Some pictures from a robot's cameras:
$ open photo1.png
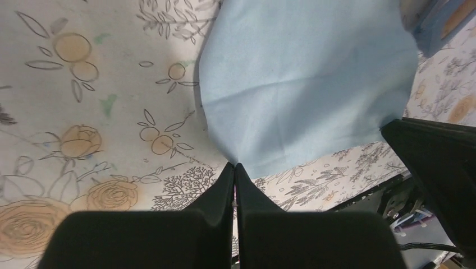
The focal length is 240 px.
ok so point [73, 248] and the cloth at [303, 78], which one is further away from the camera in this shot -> cloth at [303, 78]
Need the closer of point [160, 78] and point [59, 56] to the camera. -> point [59, 56]
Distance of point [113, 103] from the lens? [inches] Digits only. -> 4.5
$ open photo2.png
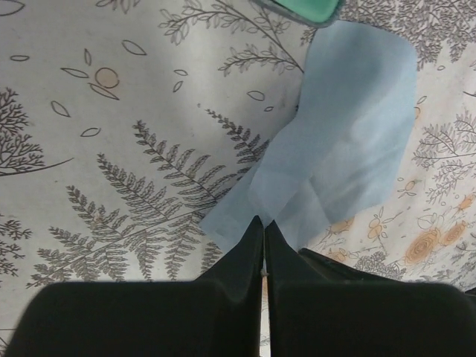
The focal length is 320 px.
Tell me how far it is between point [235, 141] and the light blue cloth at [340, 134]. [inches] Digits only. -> 2.2
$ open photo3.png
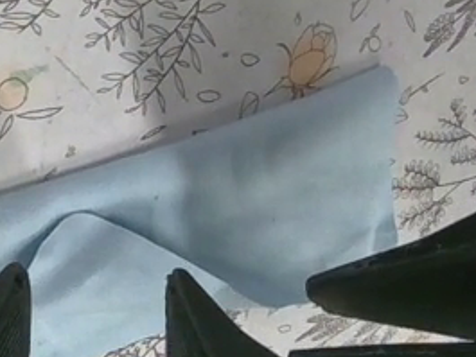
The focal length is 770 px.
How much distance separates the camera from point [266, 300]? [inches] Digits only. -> 10.1
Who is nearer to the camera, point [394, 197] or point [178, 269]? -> point [178, 269]
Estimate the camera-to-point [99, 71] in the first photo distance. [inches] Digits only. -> 4.1
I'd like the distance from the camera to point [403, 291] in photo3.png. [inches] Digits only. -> 8.1
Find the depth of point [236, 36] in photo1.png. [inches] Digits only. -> 4.8
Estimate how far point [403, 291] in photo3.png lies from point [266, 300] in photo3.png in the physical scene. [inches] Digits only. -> 2.4
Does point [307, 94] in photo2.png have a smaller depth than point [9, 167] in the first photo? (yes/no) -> no
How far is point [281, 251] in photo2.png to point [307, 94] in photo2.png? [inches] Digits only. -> 3.2
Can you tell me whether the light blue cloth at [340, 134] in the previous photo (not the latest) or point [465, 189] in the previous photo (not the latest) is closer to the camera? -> light blue cloth at [340, 134] in the previous photo (not the latest)
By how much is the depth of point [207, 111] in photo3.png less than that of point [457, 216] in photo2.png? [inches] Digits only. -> 1.9
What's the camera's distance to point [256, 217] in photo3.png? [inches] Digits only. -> 9.5
